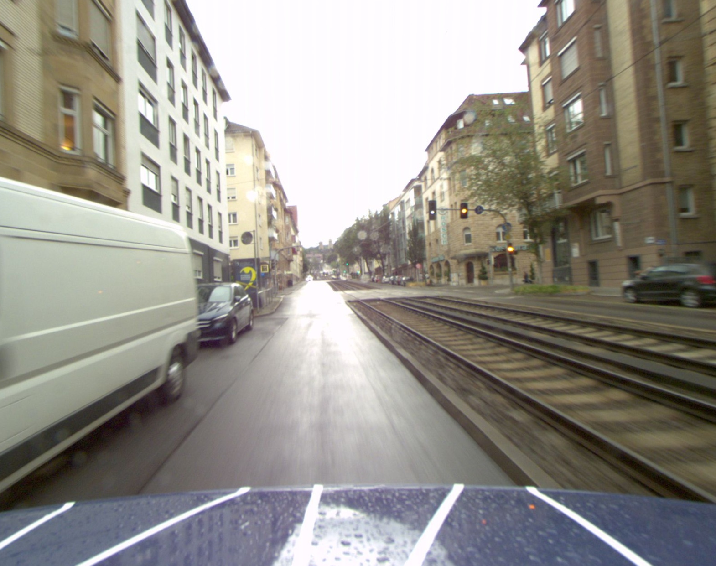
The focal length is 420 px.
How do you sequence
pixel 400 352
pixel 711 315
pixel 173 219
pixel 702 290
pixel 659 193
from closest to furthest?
1. pixel 400 352
2. pixel 702 290
3. pixel 711 315
4. pixel 173 219
5. pixel 659 193

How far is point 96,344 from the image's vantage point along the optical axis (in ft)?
11.5

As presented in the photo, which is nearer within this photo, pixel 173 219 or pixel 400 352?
pixel 400 352

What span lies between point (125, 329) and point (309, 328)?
9.88 metres

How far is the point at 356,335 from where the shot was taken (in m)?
14.5

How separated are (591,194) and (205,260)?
72.8 ft

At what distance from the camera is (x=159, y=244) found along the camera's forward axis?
17.0ft

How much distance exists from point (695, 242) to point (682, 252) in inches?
31.6

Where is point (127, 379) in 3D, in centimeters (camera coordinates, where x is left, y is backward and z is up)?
(238, -403, -99)

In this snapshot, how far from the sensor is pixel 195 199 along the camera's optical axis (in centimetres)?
2248

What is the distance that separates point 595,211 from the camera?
25711mm

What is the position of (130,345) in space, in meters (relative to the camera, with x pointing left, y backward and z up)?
(2.39, -4.11, -0.64)

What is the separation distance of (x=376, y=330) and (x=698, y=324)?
9.73 m

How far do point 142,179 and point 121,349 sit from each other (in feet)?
46.7

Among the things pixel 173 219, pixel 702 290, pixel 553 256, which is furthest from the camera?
pixel 553 256

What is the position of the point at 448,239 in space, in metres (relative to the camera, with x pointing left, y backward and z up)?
(-11.07, -53.68, 5.49)

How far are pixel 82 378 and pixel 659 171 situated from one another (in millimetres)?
25297

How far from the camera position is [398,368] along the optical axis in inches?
331

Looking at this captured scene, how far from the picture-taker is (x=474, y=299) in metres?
31.3

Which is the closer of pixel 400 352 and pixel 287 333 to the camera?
pixel 400 352

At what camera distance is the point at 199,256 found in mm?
22742

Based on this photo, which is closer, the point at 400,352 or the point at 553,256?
the point at 400,352

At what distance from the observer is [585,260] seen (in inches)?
1062
